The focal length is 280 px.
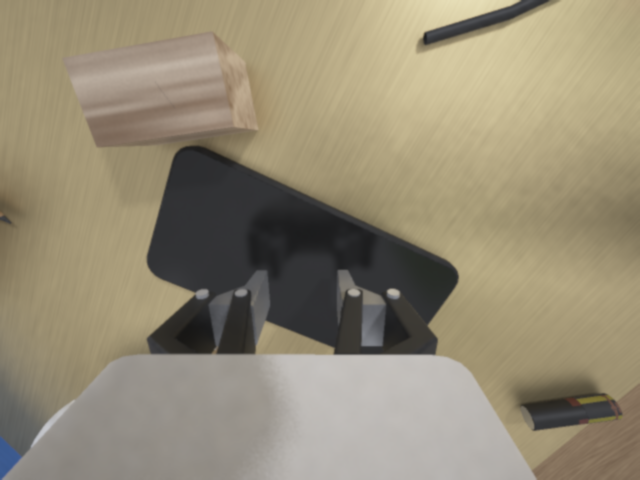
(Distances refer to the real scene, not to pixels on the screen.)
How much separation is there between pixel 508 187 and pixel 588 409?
150 millimetres

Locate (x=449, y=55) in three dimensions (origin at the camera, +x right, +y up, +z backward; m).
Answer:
(0.055, 0.078, -0.118)

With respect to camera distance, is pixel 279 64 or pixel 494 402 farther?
pixel 494 402

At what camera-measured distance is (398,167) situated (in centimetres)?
13.4

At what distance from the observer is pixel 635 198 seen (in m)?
0.136

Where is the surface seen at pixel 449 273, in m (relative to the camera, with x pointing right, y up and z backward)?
(0.067, -0.017, -0.143)

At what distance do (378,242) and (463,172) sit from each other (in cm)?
5.3

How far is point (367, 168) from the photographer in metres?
0.135

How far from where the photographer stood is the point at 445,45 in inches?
4.60

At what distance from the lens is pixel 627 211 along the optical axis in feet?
0.454

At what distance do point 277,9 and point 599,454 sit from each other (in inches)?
71.41

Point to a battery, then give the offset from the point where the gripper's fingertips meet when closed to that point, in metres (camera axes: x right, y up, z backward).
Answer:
[571,411], offset (0.162, -0.082, -0.036)

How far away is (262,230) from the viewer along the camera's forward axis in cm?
13.8

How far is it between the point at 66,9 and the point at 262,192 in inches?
4.29

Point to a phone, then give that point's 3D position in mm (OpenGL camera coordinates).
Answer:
(285,238), at (-17, 1, -139)

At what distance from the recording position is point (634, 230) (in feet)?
0.464

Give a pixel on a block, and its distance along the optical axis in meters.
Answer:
[163,91], 0.093 meters

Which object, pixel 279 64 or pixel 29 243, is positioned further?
pixel 29 243

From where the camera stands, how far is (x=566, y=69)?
0.119 metres

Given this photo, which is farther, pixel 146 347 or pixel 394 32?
pixel 146 347
